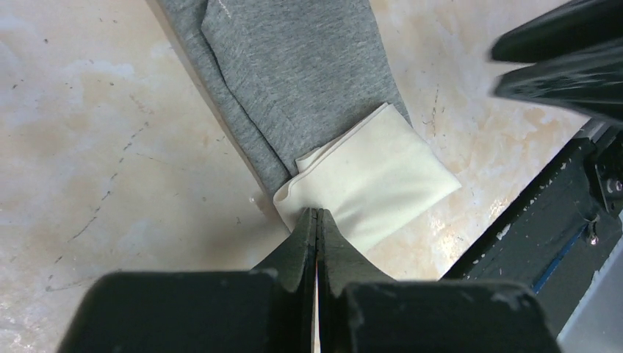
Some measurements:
- Next: the spot at pixel [420, 63] or the spot at pixel [20, 147], which is closer to the camera?
- The spot at pixel [20, 147].
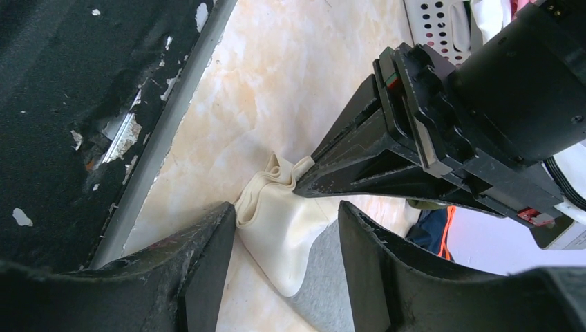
- Next: the spot at pixel [237, 14] or the spot at pixel [71, 55], which is closer to the camera?
- The spot at pixel [71, 55].
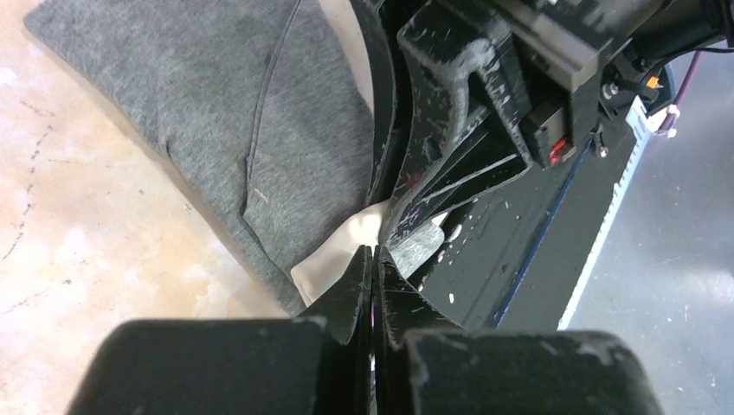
- Next: the spot at pixel [347, 108] or the spot at pixel [128, 288], which is closer to the camera?
- The spot at pixel [128, 288].
